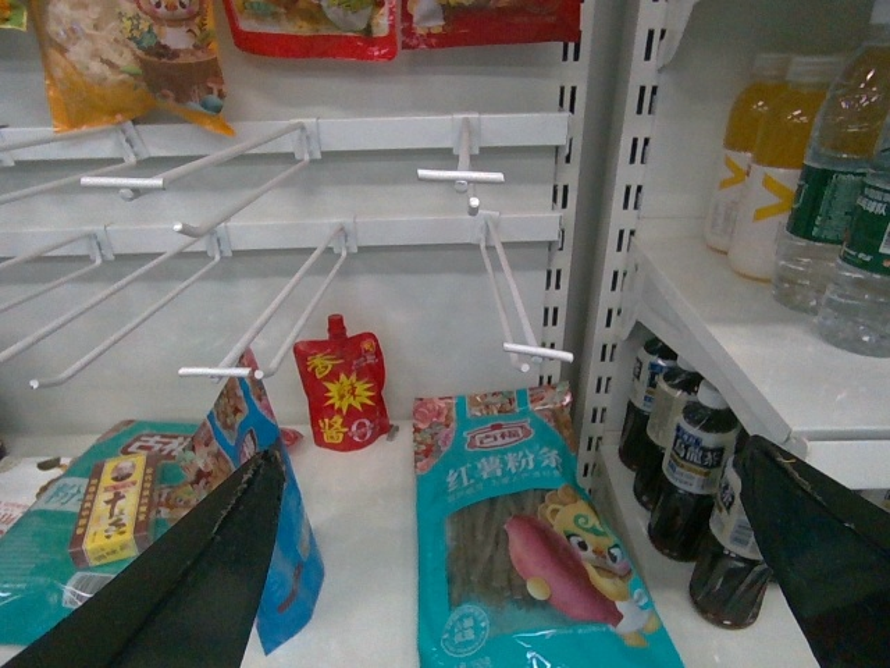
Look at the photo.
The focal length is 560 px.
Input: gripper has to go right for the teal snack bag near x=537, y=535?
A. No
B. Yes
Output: B
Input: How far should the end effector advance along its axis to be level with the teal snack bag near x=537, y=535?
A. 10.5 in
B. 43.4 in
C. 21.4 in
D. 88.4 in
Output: A
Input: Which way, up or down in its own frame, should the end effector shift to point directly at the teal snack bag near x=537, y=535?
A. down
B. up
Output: A
